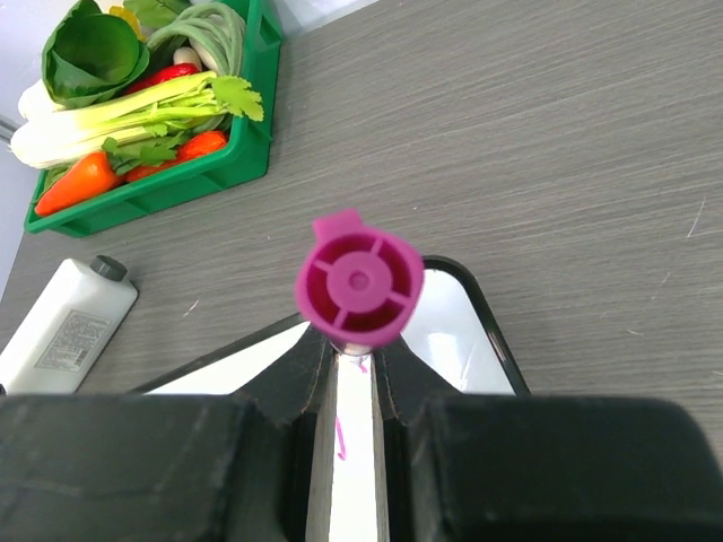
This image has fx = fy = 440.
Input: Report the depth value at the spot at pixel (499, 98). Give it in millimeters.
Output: 362 millimeters
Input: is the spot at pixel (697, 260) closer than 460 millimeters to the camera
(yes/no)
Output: yes
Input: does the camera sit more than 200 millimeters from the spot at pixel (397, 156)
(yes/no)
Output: yes
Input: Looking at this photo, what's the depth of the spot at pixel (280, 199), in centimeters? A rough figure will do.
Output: 45 centimeters
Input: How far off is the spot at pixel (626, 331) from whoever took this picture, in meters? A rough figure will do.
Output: 0.27 meters
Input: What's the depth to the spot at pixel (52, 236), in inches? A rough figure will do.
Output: 26 inches
